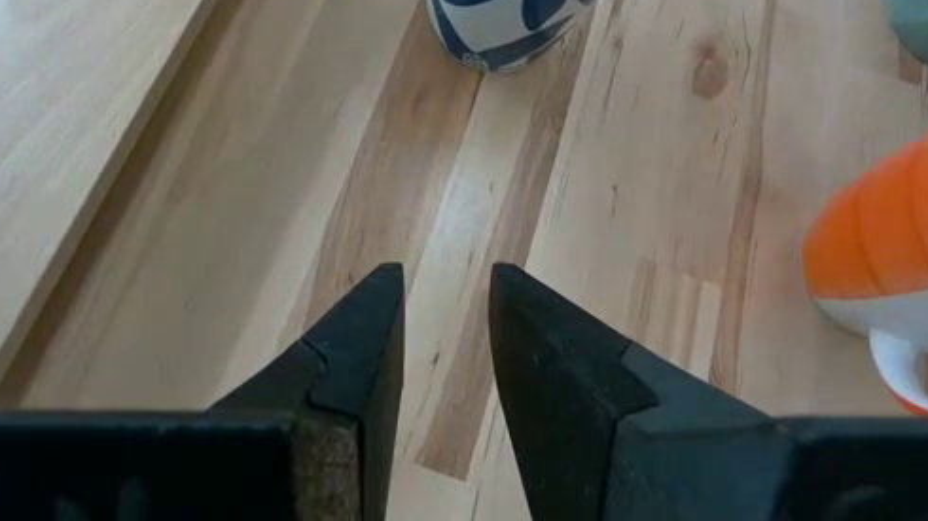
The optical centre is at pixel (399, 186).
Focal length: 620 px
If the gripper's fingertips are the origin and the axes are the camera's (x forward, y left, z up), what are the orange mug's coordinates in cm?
[10.7, -16.9, -0.3]
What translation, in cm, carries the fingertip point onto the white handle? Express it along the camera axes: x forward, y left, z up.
[12.1, -17.9, -4.6]
